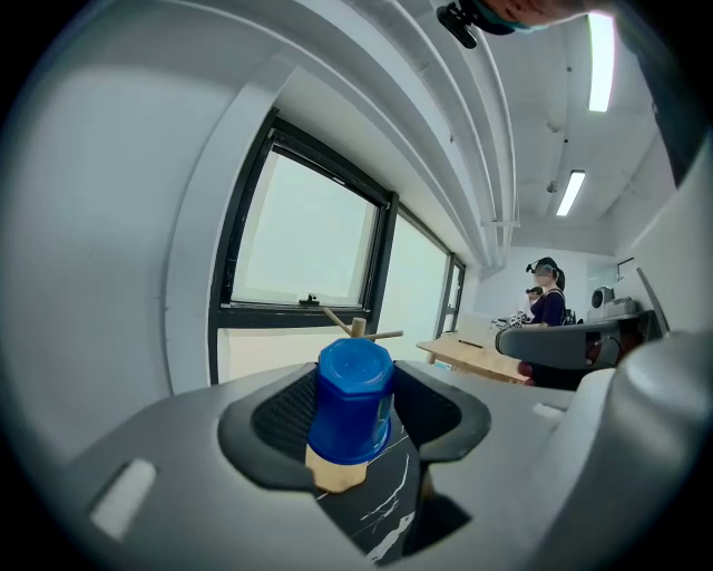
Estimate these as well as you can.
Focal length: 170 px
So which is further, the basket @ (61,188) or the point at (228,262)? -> basket not visible
Are the camera and the desk @ (475,351) less than 52cm apart? Return a boolean. -> false
Could you work out the distance between the point at (389,255) and the blue cup @ (353,399) in cm? -> 110.8cm
